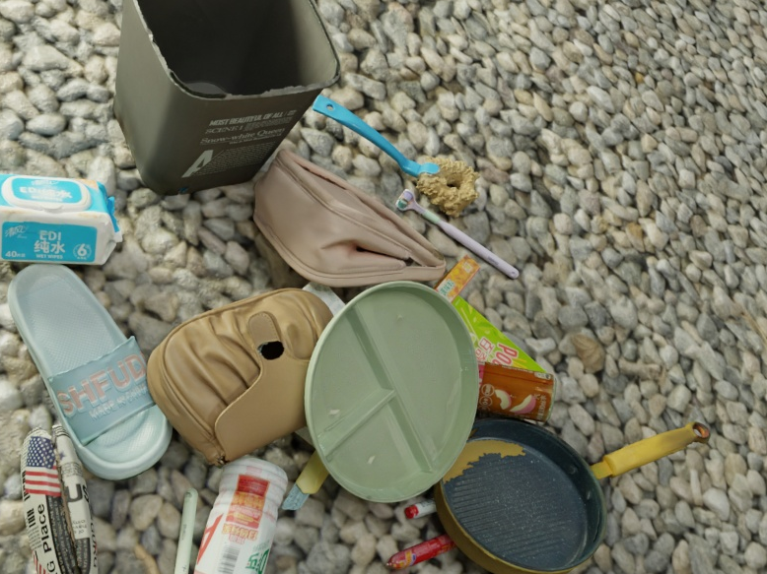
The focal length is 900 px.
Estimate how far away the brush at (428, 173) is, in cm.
117.5
